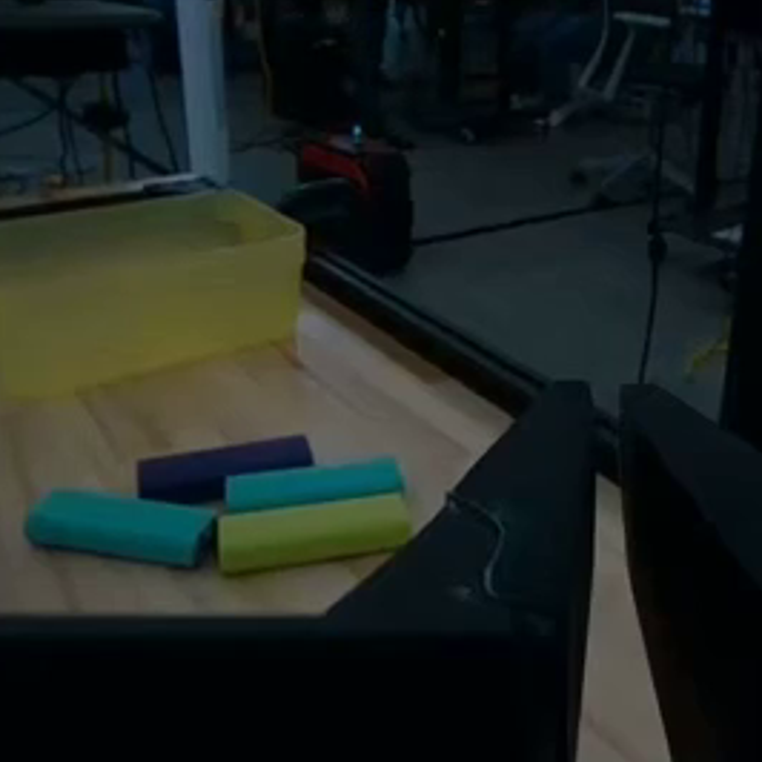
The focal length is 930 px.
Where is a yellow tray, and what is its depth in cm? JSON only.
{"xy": [118, 290], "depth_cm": 49.9}
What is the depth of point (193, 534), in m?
0.364
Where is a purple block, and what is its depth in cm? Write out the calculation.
Position in the image: (181, 476)
Endpoints: (137, 486), (310, 458)
Apparent size = √((310 − 137)² + (486 − 458)²) = 175 px
Physical size ≈ 7.4 cm
Depth = focal length × physical size ÷ apparent size = 930 × 7.4 ÷ 175 = 39.3 cm
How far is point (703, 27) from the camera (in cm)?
339.1
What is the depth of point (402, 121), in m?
4.623
